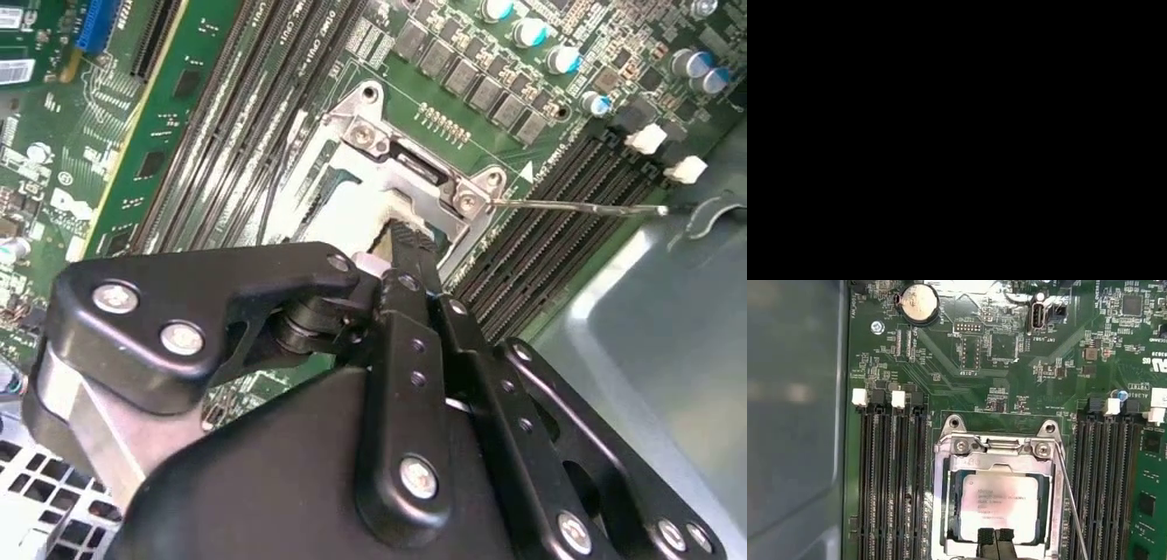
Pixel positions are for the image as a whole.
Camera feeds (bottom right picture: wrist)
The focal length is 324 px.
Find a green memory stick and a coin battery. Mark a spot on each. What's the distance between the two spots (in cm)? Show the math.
Green memory stick: at (1147, 503), depth ~ 17.3 cm
Coin battery: at (917, 304), depth ~ 17.7 cm
Difference across the image ~ 16.6 cm
Depth difference = 17.7 - 17.3 = 0.4 cm
Total distance = sqrt(difference across the image**2 + depth difference**2) = sqrt(16.6**2 + 0.4**2) = 16.6 cm
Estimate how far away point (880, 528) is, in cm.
18.8
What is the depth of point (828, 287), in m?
0.161
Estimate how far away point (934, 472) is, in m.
0.187
